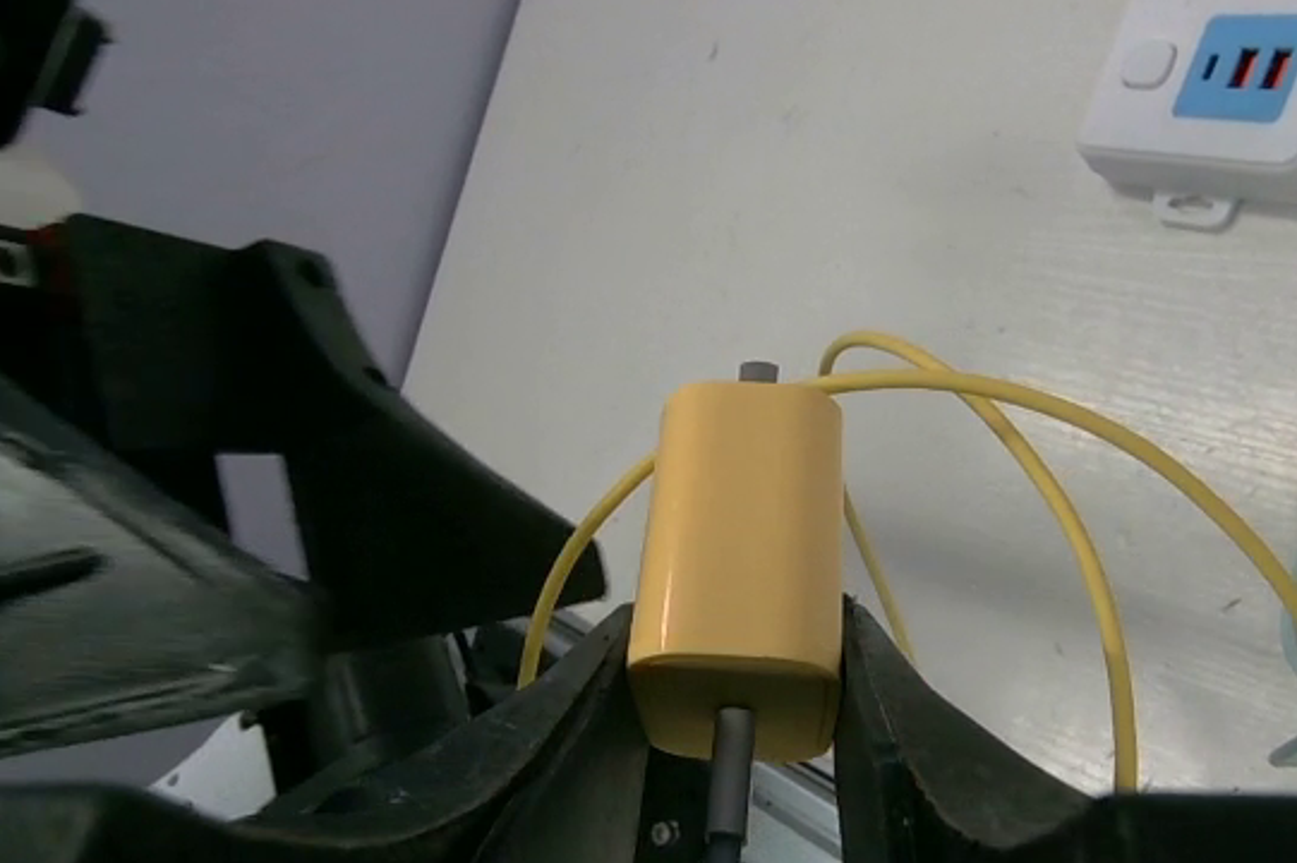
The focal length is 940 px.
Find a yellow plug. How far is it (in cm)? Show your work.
Location: (737, 619)
Endpoints: (644, 555), (840, 566)
Apparent span = √((840 - 644)² + (566 - 555)²) = 196 px
True span ≈ 2.5 cm
Distance = focal length · true span / apparent span = 940 · 2.5 / 196 = 12.0 cm
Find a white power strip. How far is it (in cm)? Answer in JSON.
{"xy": [1247, 51], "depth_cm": 29.4}
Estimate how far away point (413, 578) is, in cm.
21.2
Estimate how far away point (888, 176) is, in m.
0.416
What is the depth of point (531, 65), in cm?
62.9
